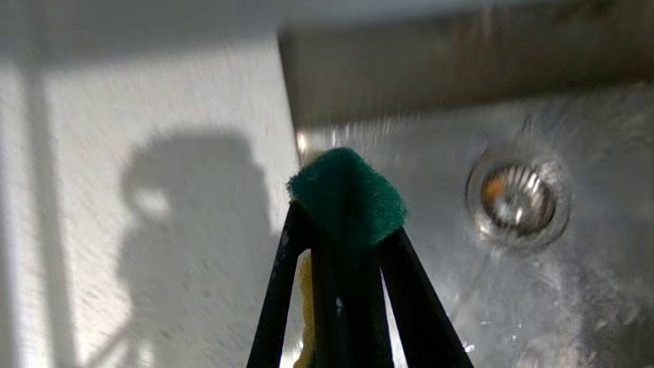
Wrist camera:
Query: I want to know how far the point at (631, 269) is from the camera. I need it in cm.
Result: 62.8 centimeters
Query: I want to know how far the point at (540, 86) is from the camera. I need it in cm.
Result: 61.4 centimeters
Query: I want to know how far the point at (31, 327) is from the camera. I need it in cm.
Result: 27.0 centimeters
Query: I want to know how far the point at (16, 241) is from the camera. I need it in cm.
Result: 27.6 centimeters
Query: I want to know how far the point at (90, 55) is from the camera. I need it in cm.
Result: 34.1 centimeters
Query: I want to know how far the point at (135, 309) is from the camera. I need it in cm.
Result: 31.6 centimeters
